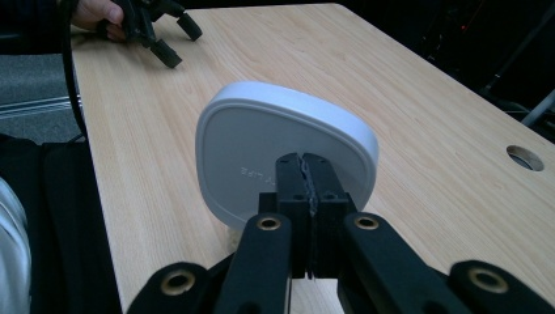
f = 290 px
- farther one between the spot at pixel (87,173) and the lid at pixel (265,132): spot at pixel (87,173)
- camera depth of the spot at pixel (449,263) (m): 0.276
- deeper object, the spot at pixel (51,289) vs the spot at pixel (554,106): spot at pixel (554,106)
